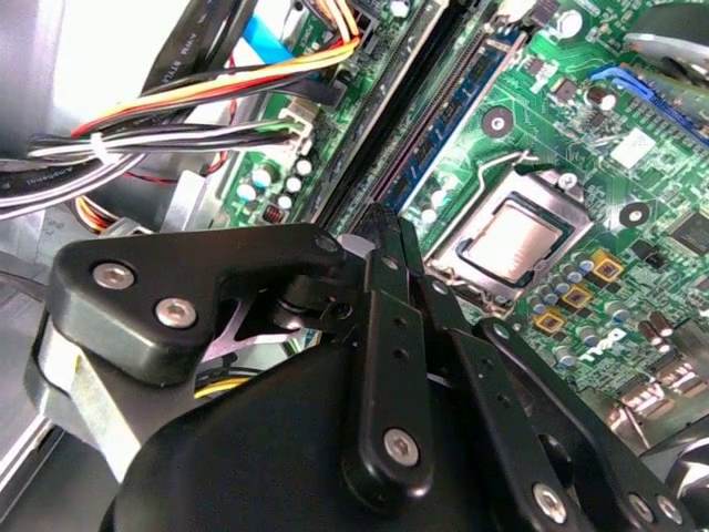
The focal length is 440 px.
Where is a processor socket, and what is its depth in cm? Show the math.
Location: (503, 248)
Opposite edges: (467, 283), (561, 191)
Span in the image = √((561 − 467)² + (283 − 191)²) = 132 px
Physical span ≈ 5.7 cm
Depth = focal length × physical span ÷ span in the image = 440 × 5.7 ÷ 132 = 19.0 cm
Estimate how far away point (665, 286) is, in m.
0.20
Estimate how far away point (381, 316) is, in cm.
9.5
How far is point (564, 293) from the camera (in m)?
0.20
